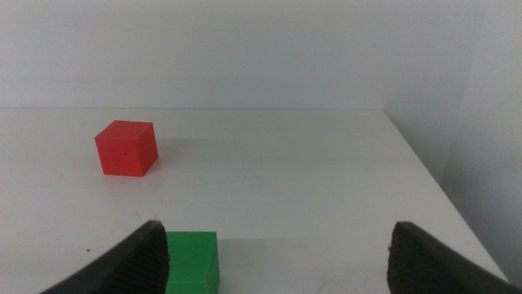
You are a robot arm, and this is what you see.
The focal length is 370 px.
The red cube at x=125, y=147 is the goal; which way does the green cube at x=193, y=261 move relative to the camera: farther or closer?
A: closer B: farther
B
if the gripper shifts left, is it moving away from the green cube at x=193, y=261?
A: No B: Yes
A
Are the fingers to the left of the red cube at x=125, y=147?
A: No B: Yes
A
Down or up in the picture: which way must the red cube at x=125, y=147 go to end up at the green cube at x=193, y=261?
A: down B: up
A
